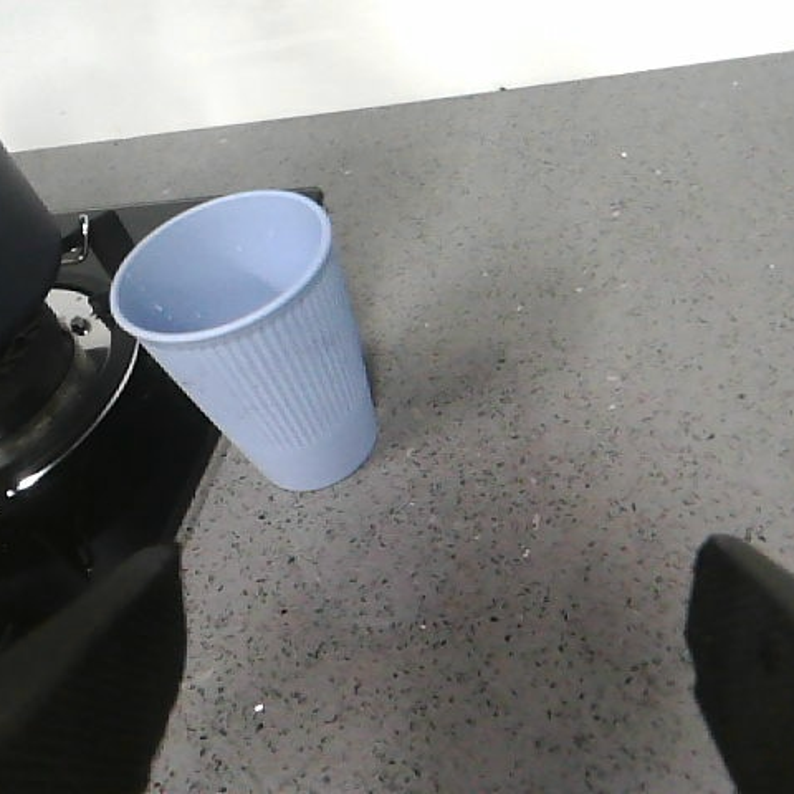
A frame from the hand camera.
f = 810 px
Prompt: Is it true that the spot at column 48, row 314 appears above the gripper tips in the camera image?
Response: Yes.

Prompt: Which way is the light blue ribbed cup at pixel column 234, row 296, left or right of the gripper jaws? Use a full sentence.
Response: To reach the light blue ribbed cup at pixel column 234, row 296, the hand has to go left.

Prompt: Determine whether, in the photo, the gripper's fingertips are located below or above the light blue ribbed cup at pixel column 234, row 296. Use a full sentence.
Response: The gripper's fingertips appear below the light blue ribbed cup at pixel column 234, row 296 in the photo.

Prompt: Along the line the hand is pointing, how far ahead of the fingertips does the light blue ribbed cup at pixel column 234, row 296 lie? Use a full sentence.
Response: Only counting the approach direction, the light blue ribbed cup at pixel column 234, row 296 is forward of the fingertip plane by 0.231 meters.

